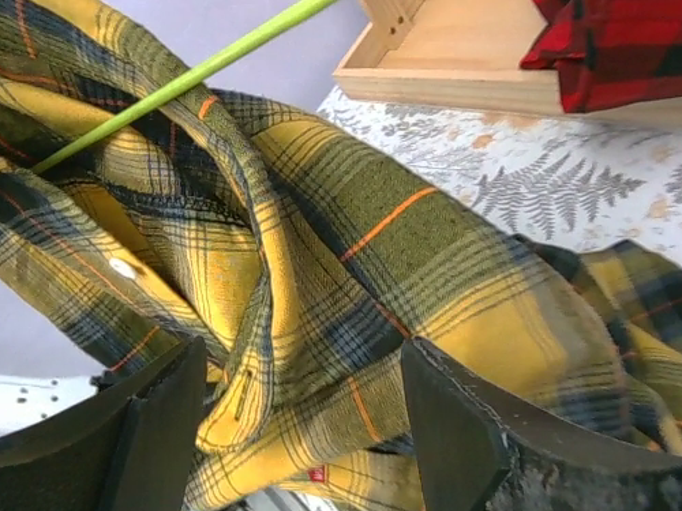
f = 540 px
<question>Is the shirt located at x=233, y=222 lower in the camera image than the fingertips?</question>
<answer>No</answer>
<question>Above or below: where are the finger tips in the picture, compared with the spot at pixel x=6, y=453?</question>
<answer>Above</answer>
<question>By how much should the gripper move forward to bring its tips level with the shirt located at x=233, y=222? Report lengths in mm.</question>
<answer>Around 72 mm</answer>
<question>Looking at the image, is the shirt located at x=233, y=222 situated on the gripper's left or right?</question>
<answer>Left</answer>
